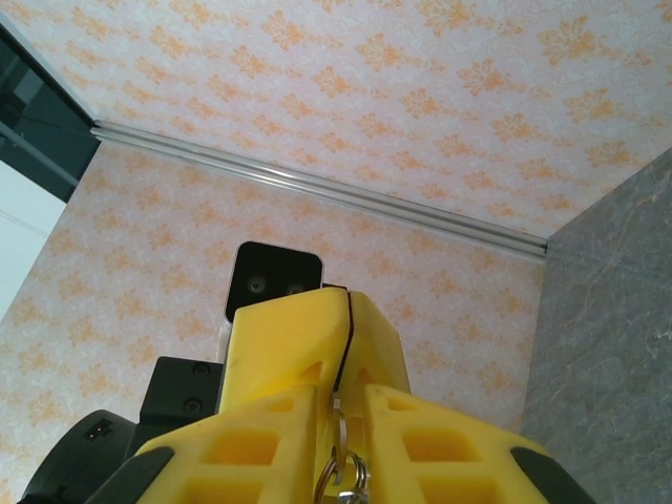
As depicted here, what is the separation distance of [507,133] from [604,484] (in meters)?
0.414

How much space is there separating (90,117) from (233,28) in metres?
0.548

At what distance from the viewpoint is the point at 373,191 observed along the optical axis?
0.810 m

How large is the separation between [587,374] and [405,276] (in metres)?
0.355

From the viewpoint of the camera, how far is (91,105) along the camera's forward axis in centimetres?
83.7

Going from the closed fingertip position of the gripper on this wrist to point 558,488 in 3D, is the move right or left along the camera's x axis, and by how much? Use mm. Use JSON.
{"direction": "right", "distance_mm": 29}

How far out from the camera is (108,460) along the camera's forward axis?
18.8 centimetres

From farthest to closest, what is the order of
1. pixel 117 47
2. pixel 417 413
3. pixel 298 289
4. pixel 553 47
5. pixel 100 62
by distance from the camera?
pixel 100 62 → pixel 117 47 → pixel 553 47 → pixel 298 289 → pixel 417 413

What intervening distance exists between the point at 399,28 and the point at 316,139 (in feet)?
0.919

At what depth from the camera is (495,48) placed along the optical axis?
0.431 metres

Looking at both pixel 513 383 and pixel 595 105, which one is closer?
pixel 595 105

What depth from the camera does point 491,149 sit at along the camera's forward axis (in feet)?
1.915

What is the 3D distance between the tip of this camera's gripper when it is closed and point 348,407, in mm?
4

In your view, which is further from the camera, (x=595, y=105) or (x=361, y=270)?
(x=361, y=270)

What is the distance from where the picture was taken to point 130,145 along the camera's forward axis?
0.885 m

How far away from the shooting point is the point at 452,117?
549 mm

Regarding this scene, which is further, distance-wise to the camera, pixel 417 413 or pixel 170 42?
pixel 170 42

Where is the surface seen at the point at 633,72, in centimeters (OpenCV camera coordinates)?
(29.3, -17.5, 40.6)

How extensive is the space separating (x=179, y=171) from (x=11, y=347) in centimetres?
45.2

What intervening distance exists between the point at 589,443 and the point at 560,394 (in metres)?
0.096

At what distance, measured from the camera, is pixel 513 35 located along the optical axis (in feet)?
1.345

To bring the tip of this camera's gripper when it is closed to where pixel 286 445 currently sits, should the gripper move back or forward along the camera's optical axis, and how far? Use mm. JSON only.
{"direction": "back", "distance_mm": 28}

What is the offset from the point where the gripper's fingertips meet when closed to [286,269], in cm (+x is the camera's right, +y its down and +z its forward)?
(-2.6, -2.5, 10.0)

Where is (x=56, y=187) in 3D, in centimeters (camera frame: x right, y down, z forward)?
(-171.1, -36.8, 244.8)

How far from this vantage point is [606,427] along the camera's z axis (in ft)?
1.405

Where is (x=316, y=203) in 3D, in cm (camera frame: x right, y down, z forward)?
(-4.8, -9.2, 83.4)

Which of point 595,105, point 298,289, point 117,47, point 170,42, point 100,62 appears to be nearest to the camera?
point 298,289
